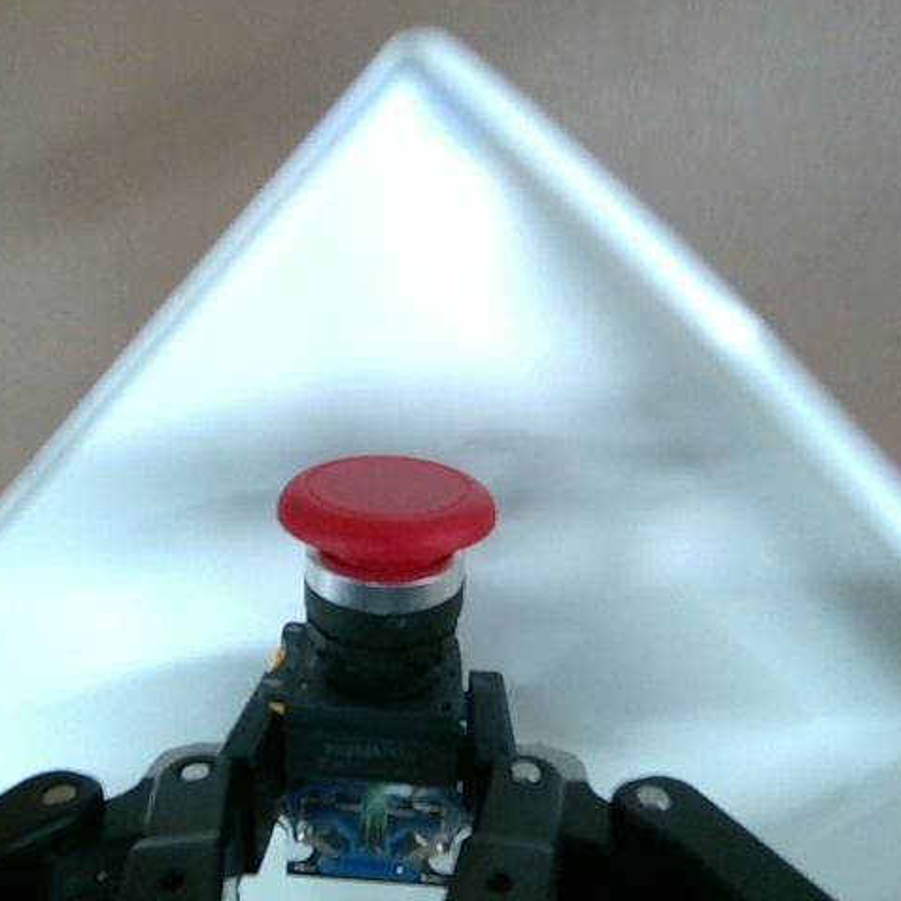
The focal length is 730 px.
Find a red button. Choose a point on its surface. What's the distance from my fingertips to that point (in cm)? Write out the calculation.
Where the fingertips would meet: pixel (385, 716), depth: about 16.4 cm
Red button: pixel (384, 518), depth: about 13.2 cm
Forward = object depth - fingertip depth = 13.2 - 16.4 = -3.2 cm
Right of the fingertips: about 0.2 cm
Down from the fingertips: about -4.8 cm
Distance = sqrt(forward^2 + right^2 + down^2) = sqrt((-3.2)^2 + 0.2^2 + (-4.8)^2) = 5.8 cm
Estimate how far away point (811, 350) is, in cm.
28.8
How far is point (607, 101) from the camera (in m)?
0.279
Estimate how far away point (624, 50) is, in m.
0.274
